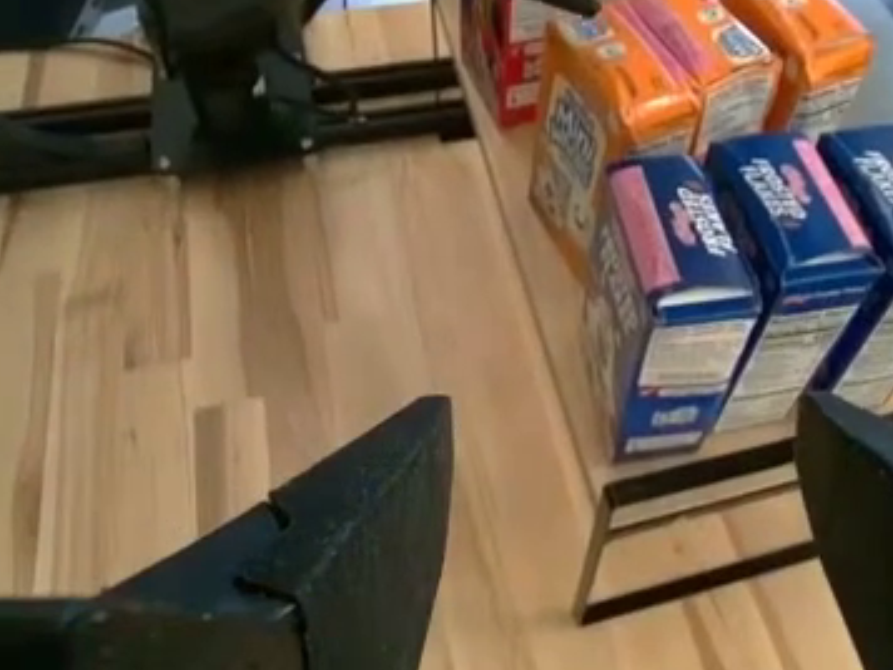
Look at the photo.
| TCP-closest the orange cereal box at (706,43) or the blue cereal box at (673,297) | the blue cereal box |
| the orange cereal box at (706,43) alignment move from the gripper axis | 5.3 cm right, then 3.0 cm up |
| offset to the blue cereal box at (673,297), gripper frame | 2.7 cm right, then 4.3 cm down, then 15.7 cm forward |
